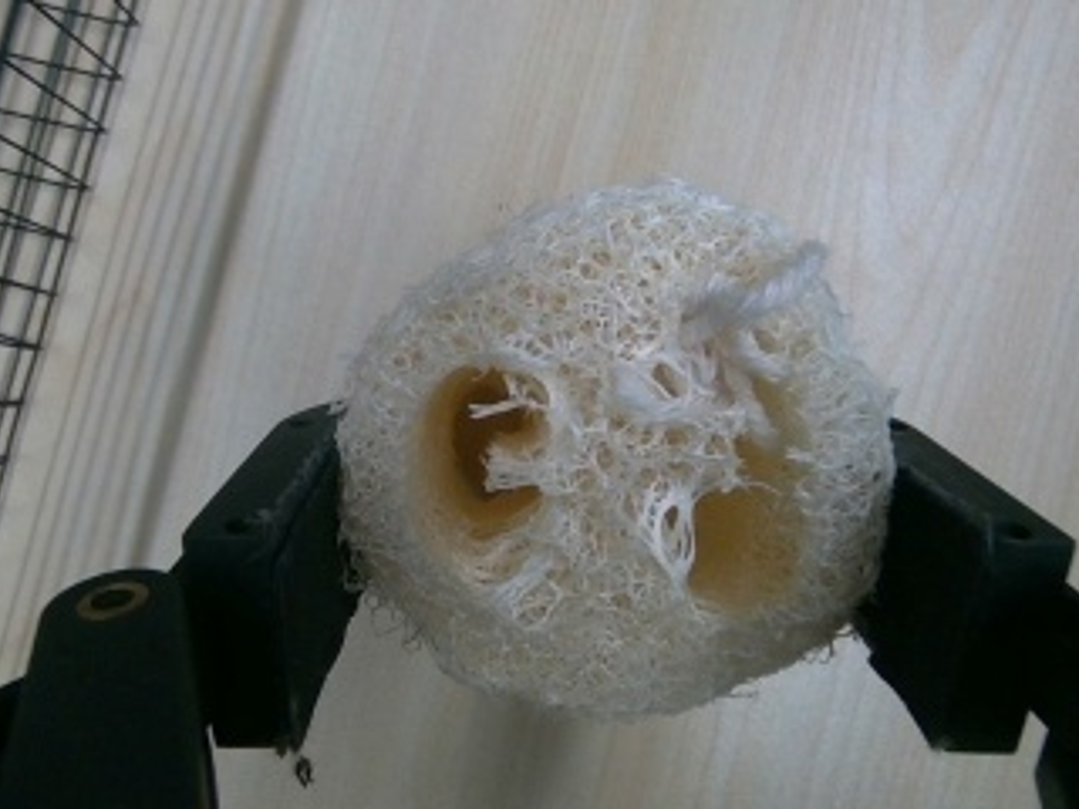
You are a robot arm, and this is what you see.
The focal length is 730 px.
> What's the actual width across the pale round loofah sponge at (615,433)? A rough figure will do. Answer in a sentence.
A grasp on the pale round loofah sponge at (615,433) requires a jaw opening of about 6 cm.
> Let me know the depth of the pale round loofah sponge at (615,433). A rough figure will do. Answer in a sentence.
From where the picture was taken, the pale round loofah sponge at (615,433) is about 8 cm away.
